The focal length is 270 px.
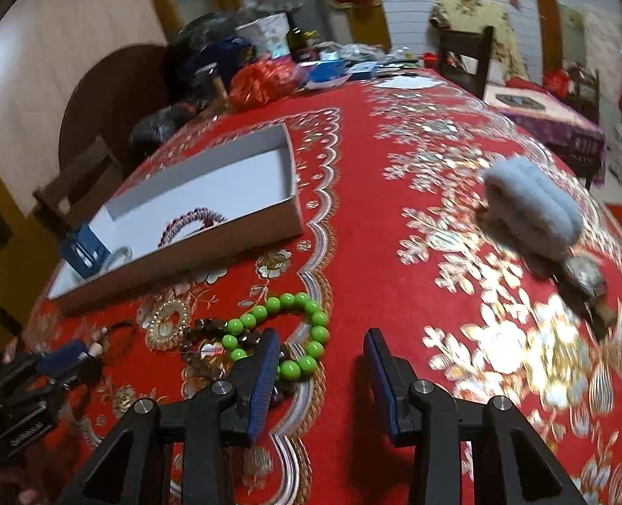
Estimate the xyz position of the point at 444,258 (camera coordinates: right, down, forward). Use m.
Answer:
(0.086, 0.003, 0.159)

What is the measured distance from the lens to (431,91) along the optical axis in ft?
1.496

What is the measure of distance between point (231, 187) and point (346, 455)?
29.2 centimetres

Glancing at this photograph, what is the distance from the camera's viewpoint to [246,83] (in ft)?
2.118

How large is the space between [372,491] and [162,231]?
12.25 inches

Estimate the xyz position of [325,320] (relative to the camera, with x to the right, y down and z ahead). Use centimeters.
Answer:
(0.8, 3.7, 14.3)

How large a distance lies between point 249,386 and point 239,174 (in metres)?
0.295

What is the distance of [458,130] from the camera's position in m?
0.290

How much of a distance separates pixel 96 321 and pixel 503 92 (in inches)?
98.90

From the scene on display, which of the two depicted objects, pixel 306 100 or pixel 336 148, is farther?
pixel 306 100

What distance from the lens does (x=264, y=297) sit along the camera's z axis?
0.174 meters

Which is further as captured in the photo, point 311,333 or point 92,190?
point 92,190

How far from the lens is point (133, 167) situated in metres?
0.875

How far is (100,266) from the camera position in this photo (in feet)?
0.852

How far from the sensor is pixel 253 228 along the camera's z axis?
197 mm

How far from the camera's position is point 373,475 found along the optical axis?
0.084 m

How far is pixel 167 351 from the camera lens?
0.160 m

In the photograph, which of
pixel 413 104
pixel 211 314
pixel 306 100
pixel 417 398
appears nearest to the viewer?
pixel 417 398

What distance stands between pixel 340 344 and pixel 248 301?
0.233 ft

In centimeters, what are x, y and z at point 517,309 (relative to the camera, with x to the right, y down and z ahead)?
(11.8, 3.1, 11.8)

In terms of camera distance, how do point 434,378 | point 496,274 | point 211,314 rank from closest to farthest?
point 434,378, point 496,274, point 211,314

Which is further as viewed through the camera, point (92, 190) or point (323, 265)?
point (92, 190)

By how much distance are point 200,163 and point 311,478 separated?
39.0 centimetres
